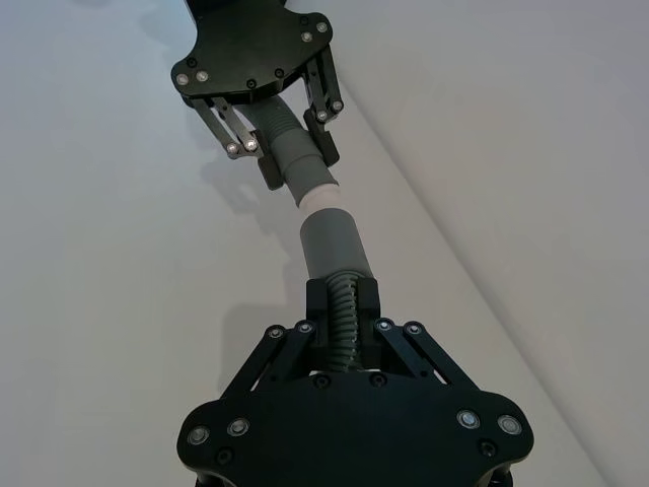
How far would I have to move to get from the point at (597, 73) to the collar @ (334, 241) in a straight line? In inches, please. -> 11.6in
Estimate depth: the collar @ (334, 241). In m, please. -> 0.181m
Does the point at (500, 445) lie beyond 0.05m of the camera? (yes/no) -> Yes
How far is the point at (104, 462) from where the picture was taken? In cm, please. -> 20.1cm
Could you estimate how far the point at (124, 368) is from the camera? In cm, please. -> 22.8cm
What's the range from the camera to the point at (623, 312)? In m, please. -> 0.325m
